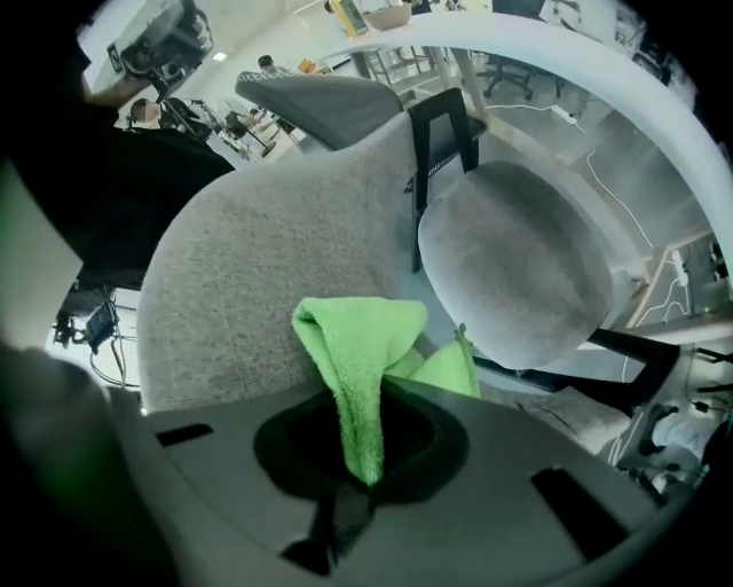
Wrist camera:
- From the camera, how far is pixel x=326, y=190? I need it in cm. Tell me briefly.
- Roughly 15.8cm.
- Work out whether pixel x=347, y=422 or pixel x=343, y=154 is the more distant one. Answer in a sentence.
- Pixel x=343, y=154 is the farther one.
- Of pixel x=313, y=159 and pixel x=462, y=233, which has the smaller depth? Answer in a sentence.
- Pixel x=313, y=159 is nearer the lens.
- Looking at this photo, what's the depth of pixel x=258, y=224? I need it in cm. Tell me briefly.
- Around 10.5cm.
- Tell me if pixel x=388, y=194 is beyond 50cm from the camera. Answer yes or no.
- No.
